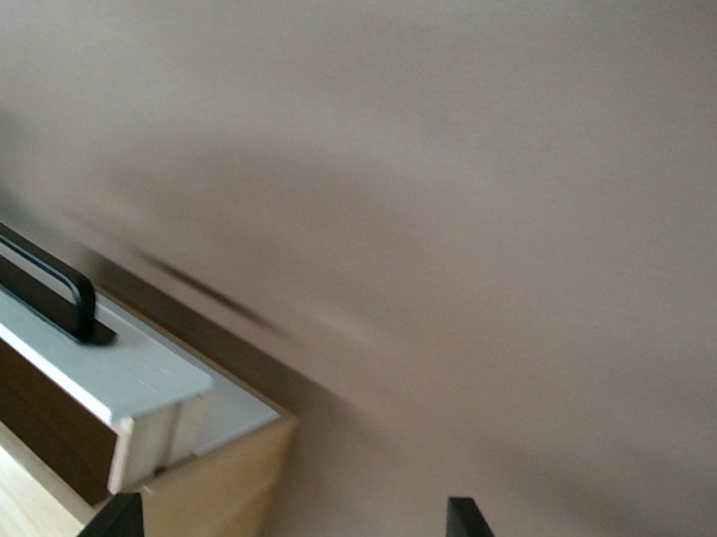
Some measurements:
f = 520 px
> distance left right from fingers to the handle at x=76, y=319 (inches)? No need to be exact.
left: 6 in
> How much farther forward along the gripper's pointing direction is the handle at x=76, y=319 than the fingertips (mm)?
183 mm
